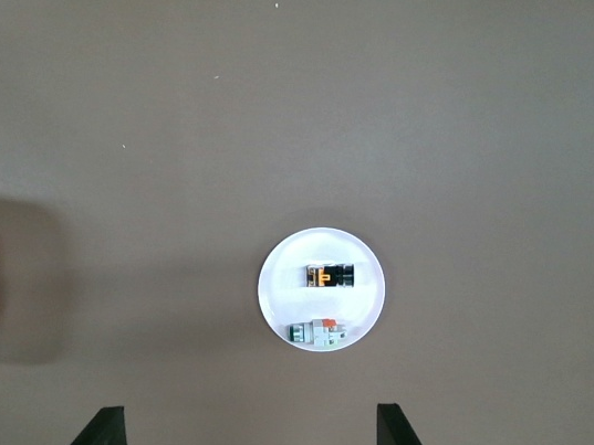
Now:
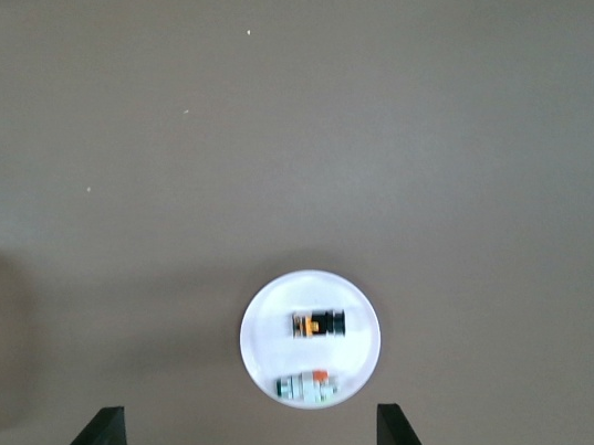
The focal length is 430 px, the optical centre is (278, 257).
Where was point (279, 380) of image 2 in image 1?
[292, 326]
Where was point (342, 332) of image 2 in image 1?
[351, 284]
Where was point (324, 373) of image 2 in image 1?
[333, 321]
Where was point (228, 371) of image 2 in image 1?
[246, 317]
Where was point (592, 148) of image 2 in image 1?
[586, 125]
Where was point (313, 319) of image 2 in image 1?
[325, 271]
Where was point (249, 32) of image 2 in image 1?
[277, 5]
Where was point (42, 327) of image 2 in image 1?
[77, 272]
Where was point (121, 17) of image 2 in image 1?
out of view
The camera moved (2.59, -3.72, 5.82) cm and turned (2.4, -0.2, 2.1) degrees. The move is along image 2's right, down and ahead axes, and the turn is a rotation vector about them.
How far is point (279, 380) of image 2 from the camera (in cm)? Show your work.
Same point in image 1: (292, 326)
Lens distortion: small
Corrected for the turn = (292, 326) rotated by (-2.4, 0.2, -2.1) degrees = (296, 344)
Disparity in y = 344 - 380 = -36 px
Pixels from centre = 344 - 257 = 87 px
Depth = (focal length * move down - pixels from centre * move ahead) / disparity = (430 * (-3.72) - 87 * 5.82) / (-36) = (-1599.6 - 506.34) / (-36) = -2105.94 / (-36) = 58.5 cm
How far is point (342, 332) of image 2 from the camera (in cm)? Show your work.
Same point in image 1: (351, 284)
Lens distortion: small
Corrected for the turn = (351, 284) rotated by (-2.4, 0.2, -2.1) degrees = (354, 299)
Disparity in y = 299 - 332 = -33 px
Pixels from centre = 299 - 257 = 42 px
Depth = (focal length * move down - pixels from centre * move ahead) / disparity = (430 * (-3.72) - 42 * 5.82) / (-33) = (-1599.6 - 244.44) / (-33) = -1844.04 / (-33) = 55.9 cm
